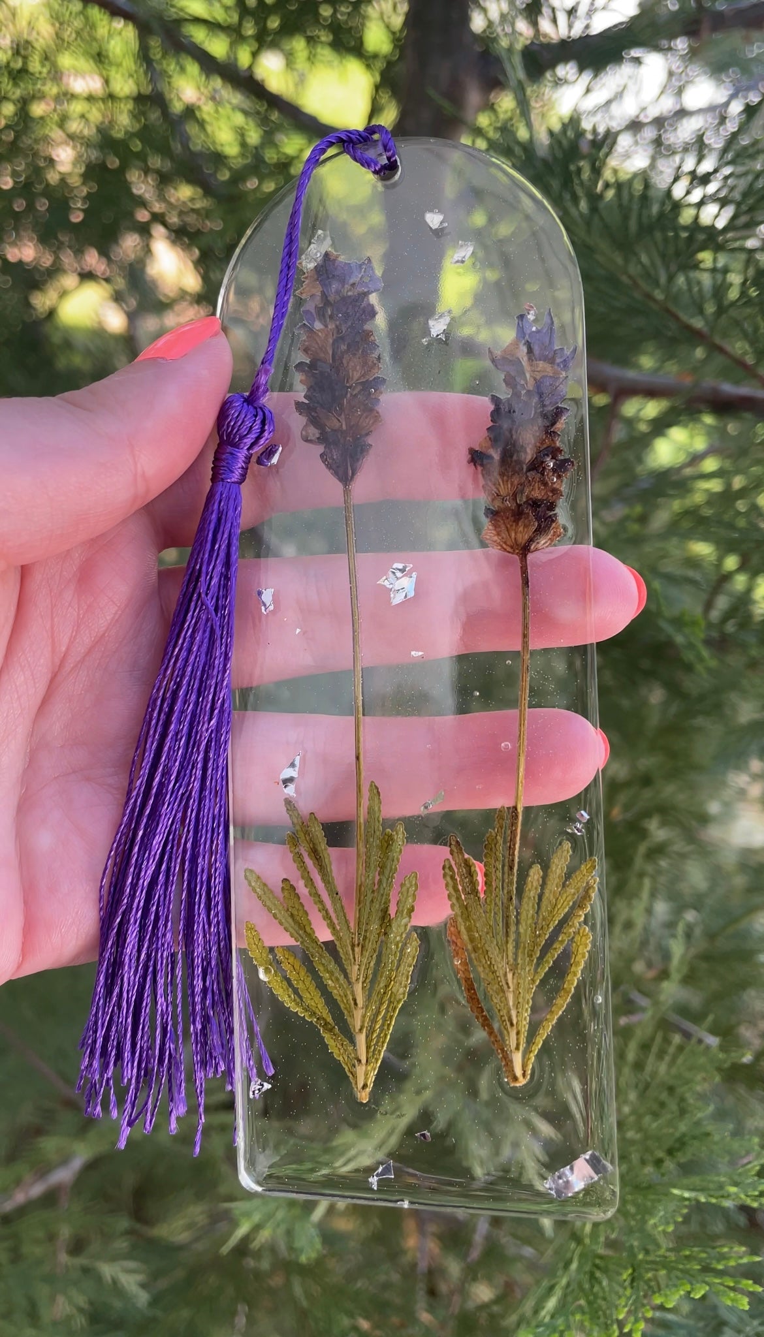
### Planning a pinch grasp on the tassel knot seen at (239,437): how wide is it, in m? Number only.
0.006

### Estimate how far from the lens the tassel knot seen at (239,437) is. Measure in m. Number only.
0.163

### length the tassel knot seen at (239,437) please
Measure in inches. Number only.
0.4

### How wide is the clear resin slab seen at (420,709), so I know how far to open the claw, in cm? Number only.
4.6

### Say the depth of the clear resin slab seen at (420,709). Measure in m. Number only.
0.157

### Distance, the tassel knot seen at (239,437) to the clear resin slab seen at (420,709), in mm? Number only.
43

